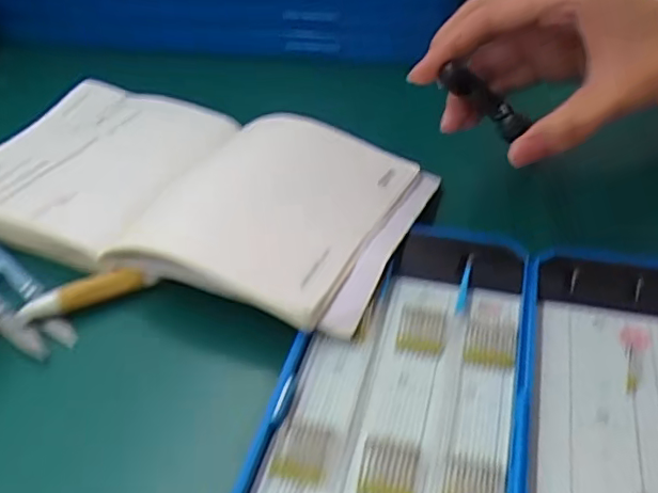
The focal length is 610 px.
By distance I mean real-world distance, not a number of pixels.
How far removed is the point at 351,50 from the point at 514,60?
0.17 m

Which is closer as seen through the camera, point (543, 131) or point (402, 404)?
point (402, 404)

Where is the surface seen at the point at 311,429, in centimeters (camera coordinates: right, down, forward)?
(-0.6, 6.5, 22.2)

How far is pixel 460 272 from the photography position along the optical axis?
0.28 m

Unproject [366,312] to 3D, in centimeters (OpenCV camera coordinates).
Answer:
(1.6, 2.7, 25.9)

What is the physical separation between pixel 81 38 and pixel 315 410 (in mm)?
416

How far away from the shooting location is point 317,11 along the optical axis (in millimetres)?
445

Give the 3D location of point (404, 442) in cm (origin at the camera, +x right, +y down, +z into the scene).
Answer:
(2.7, 6.8, 21.7)

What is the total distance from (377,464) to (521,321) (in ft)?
0.28

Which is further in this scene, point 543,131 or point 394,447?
point 543,131

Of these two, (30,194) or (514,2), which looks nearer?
(514,2)

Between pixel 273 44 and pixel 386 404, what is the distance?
1.078ft

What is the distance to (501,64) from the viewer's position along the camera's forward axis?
12.35 inches

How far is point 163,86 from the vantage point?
0.49 metres

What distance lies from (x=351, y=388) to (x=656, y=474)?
0.352 ft

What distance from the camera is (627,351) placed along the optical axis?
0.24 metres

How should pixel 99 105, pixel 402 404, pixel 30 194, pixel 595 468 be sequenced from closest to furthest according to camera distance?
pixel 595 468 < pixel 402 404 < pixel 30 194 < pixel 99 105

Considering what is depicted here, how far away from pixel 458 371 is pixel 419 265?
0.06m

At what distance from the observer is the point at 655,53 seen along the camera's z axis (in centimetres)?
26.1

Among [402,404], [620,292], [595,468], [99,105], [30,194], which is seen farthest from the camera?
[99,105]

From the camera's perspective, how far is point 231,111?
19.22 inches

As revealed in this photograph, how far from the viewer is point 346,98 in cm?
45.9

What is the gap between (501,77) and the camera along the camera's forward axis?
31.7 cm
